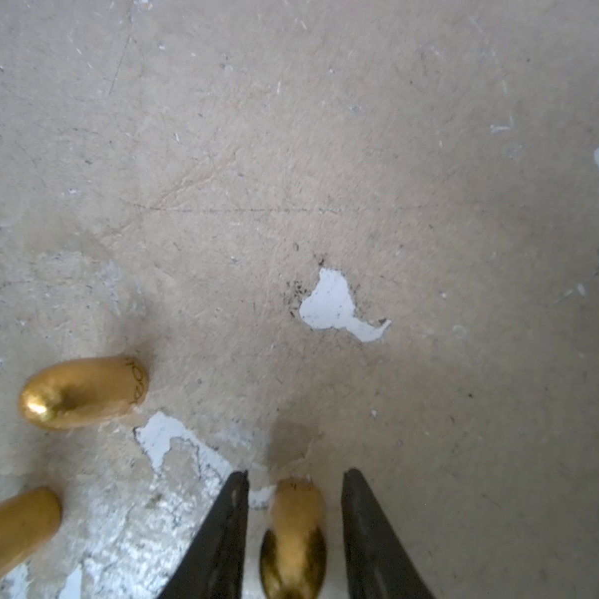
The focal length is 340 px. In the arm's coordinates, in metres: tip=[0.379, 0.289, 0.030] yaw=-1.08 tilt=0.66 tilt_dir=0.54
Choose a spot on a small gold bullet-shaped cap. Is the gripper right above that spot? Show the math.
Small gold bullet-shaped cap: at (294, 538)
Where the gripper would land: (295, 471)
Offset right in the picture ≈ 0.001 m
Offset up in the picture ≈ -0.007 m
Picture right, in the arm's axes = (cos(yaw), sin(yaw)) = (cos(-1.08), sin(-1.08)) = (0.471, -0.882)
Picture up, in the arm's axes = (-sin(yaw), cos(yaw)) = (0.882, 0.471)
Move = offset right × picture right + offset up × picture up = 0.001 × (0.471, -0.882) + (-0.007) × (0.882, 0.471) = (-0.006, -0.004) m
New position = tip + move = (0.379, 0.289) + (-0.006, -0.004) = (0.373, 0.285) m
Length of the move = √((-0.006)² + (-0.004)²) = 0.007 m
Lined up (within 0.02 m)? 0.007 < 0.02, so yes
